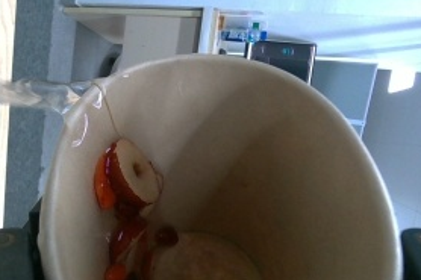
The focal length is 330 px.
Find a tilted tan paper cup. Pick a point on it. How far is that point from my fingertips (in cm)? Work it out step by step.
Where the fingertips would meet: at (193, 174), depth ≈ 11.2 cm
Tilted tan paper cup: at (219, 202), depth ≈ 14.3 cm
Ahead = object depth - fingertip depth = 14.3 - 11.2 = 3.1 cm
Right of the fingertips ≈ 1.4 cm
Down from the fingertips ≈ 1.4 cm
Distance = sqrt(ahead^2 + right^2 + down^2) = sqrt(3.1^2 + 1.4^2 + 1.4^2) = 3.7 cm
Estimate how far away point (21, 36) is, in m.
1.310
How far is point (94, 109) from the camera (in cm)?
8.6
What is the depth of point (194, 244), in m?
0.148
